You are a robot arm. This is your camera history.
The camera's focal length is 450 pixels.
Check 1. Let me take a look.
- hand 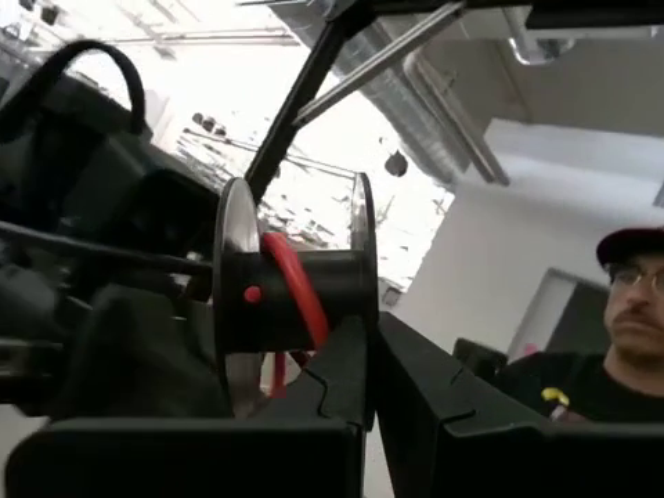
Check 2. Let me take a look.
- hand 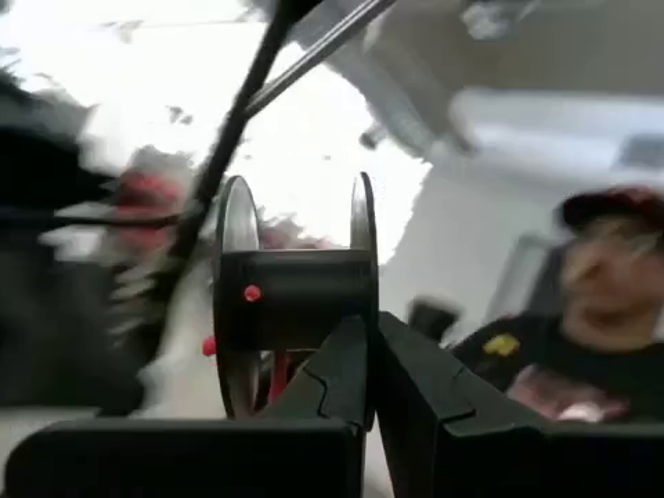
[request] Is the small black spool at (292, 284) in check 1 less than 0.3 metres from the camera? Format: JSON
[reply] {"result": true}
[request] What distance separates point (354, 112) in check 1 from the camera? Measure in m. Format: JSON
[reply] {"result_m": 4.21}
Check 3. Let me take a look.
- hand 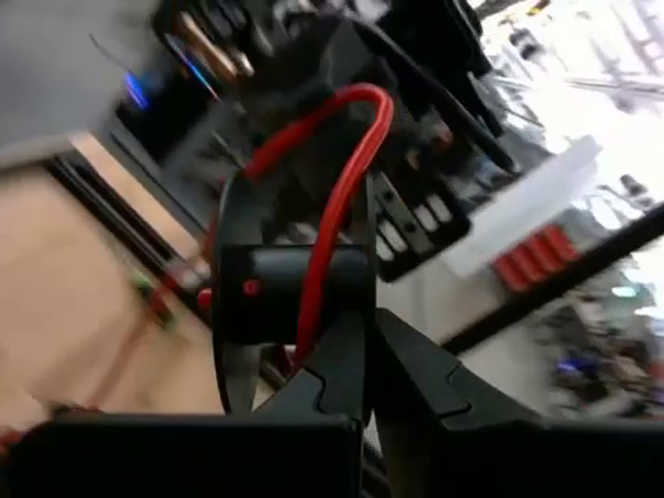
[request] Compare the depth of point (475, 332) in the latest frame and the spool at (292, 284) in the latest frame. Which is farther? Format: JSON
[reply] {"result": "point (475, 332) in the latest frame"}
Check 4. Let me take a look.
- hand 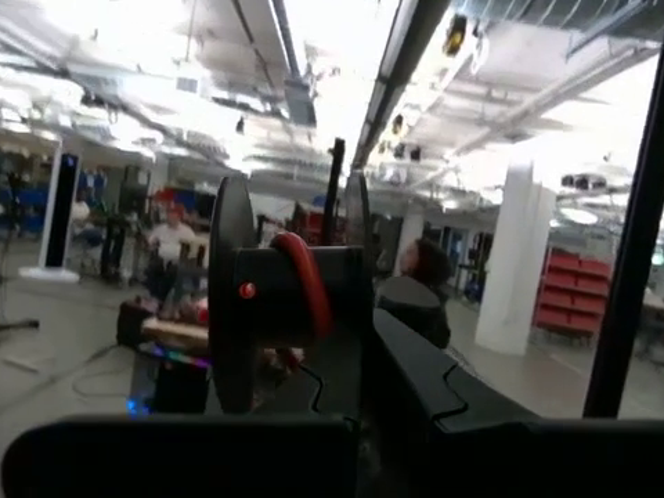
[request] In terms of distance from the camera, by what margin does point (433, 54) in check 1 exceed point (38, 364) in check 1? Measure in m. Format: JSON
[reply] {"result_m": 2.46}
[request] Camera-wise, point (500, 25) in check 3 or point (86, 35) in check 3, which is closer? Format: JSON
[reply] {"result": "point (86, 35) in check 3"}
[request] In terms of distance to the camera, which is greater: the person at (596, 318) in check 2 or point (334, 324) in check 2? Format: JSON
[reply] {"result": "person at (596, 318) in check 2"}
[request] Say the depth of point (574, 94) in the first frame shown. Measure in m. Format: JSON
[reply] {"result_m": 2.89}
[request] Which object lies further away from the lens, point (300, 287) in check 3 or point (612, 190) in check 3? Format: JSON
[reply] {"result": "point (612, 190) in check 3"}
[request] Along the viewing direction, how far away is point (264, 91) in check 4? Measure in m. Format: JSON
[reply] {"result_m": 5.30}
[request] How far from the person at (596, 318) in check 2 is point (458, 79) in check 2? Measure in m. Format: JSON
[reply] {"result_m": 2.97}
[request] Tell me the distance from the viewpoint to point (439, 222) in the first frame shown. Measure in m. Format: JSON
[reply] {"result_m": 3.64}
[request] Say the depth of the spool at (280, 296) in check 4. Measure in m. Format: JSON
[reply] {"result_m": 0.11}
